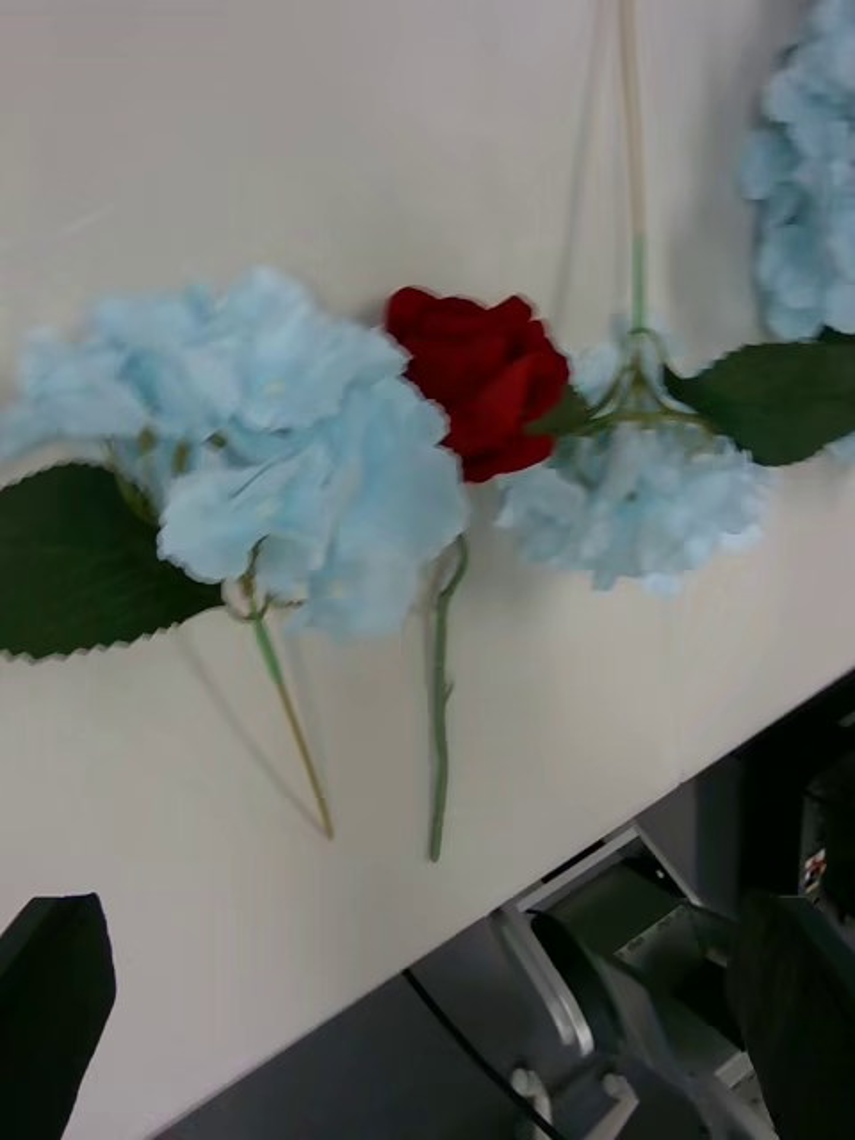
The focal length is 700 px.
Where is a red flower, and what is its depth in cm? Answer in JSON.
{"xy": [480, 374], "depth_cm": 26.5}
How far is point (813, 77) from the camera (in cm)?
33.7
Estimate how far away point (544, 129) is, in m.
0.318
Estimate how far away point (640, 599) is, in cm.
43.5
